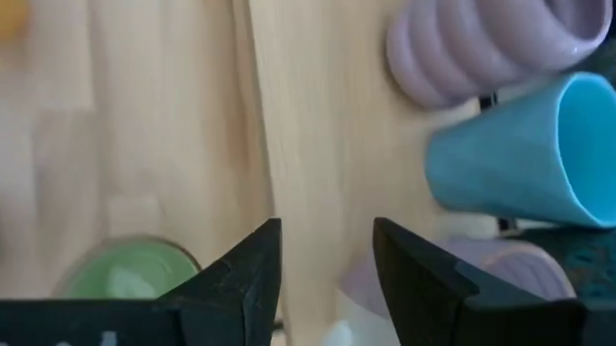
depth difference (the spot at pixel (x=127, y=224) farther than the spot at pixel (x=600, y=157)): 7.2 centimeters
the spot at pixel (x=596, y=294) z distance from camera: 15.9 centimeters
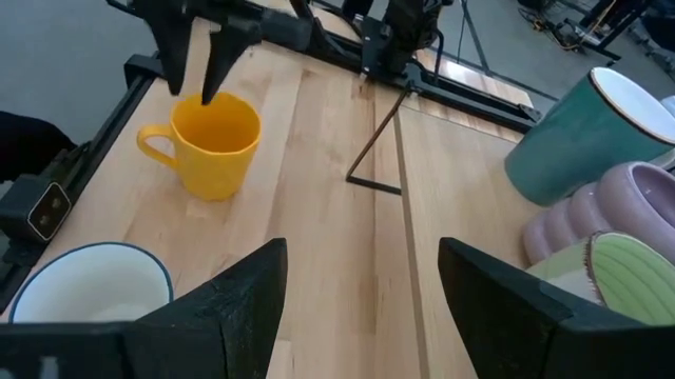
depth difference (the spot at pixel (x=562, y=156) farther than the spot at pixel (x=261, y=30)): 4.4 centimeters
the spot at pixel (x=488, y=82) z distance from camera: 83.0 centimeters
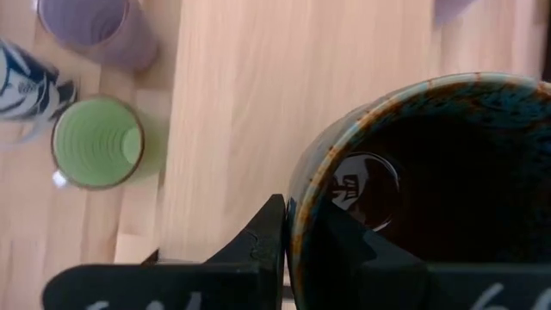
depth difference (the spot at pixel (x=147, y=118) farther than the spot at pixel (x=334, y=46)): 14.7 centimeters
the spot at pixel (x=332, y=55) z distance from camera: 21.4 centimeters
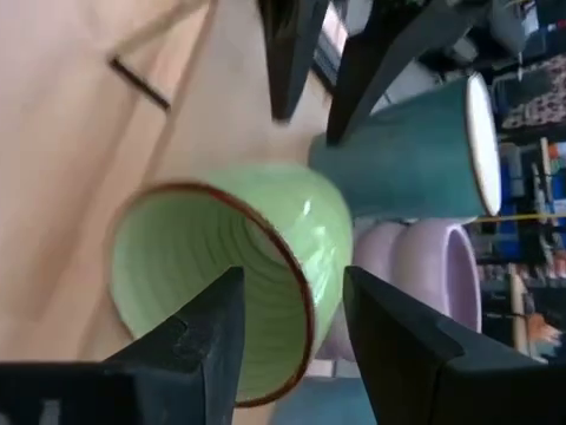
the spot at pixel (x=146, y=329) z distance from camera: 17.1 centimeters
